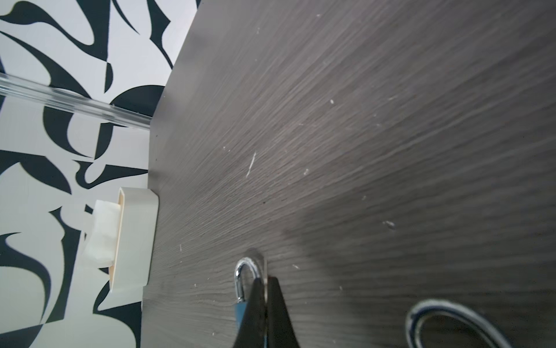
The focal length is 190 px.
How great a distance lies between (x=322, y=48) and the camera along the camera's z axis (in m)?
0.13

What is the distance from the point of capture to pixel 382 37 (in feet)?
0.33

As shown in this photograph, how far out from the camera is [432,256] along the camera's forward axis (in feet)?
0.25

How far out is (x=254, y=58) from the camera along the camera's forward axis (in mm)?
191

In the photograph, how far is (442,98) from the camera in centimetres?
7.9

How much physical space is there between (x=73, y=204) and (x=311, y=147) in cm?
59.7

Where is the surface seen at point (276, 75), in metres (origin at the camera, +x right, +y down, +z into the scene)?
(0.009, -0.078, 0.161)

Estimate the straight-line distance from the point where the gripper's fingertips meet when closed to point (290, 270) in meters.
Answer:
0.04

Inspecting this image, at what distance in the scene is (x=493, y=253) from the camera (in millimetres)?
64

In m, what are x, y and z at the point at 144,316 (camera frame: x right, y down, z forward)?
(-0.246, 0.266, 0.396)

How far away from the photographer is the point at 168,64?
0.49m

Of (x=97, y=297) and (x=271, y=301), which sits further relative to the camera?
(x=97, y=297)

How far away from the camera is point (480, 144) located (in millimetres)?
69

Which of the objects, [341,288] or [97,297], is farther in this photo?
[97,297]

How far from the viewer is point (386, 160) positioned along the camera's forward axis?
92mm

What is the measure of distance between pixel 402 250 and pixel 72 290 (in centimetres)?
60.5

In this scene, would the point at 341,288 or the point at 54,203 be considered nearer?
the point at 341,288

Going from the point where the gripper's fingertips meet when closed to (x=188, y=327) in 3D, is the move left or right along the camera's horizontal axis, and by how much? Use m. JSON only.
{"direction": "left", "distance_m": 0.091}

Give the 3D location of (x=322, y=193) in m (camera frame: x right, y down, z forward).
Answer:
(0.034, 0.010, 0.116)

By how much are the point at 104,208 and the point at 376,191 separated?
0.50 m

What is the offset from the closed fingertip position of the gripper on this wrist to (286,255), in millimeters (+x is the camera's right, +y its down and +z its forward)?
(15, -1, 36)

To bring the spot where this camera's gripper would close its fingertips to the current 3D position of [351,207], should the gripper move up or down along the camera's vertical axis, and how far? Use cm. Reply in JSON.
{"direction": "up", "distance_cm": 3.5}

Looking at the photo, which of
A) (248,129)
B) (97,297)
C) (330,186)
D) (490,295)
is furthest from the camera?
(97,297)

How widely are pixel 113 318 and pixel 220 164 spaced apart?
479 millimetres

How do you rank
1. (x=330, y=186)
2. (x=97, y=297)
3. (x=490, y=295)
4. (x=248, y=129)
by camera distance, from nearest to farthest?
(x=490, y=295) → (x=330, y=186) → (x=248, y=129) → (x=97, y=297)

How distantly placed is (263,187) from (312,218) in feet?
0.17

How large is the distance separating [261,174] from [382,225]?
0.308 ft
